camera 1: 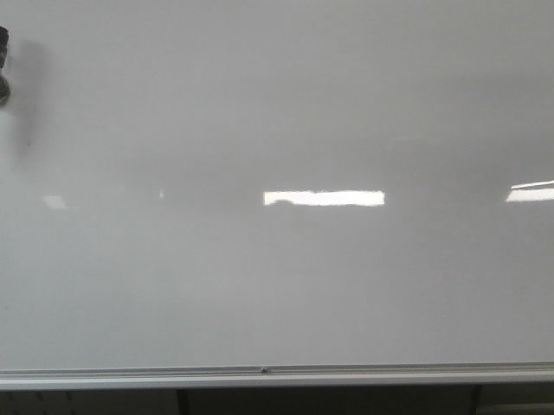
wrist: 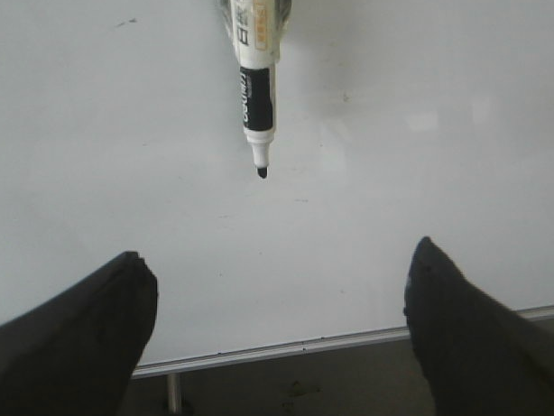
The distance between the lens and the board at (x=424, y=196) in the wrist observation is 27.4 cm.
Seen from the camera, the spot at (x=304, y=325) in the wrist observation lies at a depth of 36.7 cm.
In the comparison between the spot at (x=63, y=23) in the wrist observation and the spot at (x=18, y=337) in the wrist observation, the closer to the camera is the spot at (x=18, y=337) in the wrist observation.
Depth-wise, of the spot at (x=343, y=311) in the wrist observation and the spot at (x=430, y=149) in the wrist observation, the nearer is the spot at (x=430, y=149) in the wrist observation.
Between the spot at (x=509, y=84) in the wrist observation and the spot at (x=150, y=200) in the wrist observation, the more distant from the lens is the spot at (x=150, y=200) in the wrist observation.
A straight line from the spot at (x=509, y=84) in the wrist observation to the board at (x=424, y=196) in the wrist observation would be 8.0 cm long.
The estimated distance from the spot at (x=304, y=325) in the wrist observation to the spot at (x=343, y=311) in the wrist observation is 3.5 cm.
